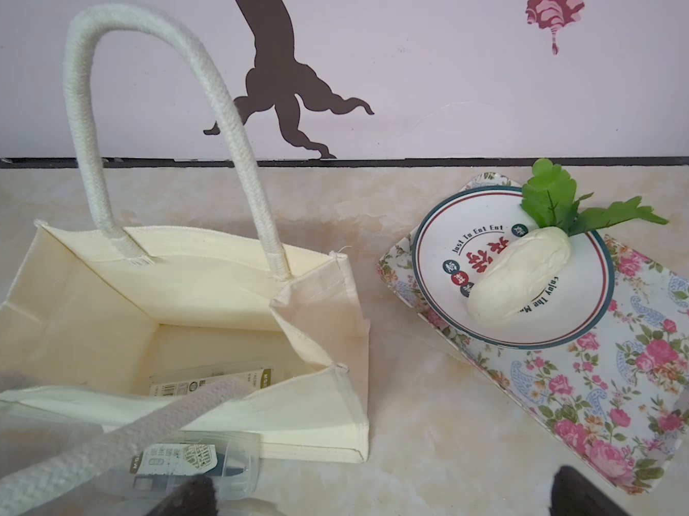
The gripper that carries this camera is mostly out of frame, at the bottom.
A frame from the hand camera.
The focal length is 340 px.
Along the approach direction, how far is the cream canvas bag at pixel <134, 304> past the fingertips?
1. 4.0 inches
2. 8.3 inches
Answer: 2
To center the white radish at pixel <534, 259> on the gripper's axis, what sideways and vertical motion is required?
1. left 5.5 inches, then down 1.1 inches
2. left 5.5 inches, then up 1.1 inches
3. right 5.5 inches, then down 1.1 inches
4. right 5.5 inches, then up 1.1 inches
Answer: 3
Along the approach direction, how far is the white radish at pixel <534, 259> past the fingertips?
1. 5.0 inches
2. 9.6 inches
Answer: 2
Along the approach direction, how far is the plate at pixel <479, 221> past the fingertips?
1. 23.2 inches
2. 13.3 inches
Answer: 2
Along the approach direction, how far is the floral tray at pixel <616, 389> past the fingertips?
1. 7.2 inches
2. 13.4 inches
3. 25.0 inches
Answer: 1
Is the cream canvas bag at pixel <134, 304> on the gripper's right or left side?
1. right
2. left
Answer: 2
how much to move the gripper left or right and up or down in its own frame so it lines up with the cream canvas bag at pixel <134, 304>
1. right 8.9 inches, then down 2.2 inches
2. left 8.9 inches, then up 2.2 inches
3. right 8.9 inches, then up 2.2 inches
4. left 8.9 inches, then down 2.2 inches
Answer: 4
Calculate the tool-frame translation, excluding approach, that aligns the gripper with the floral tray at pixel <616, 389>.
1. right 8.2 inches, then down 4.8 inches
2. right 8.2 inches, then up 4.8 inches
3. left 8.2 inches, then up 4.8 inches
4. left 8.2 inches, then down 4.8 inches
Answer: 1
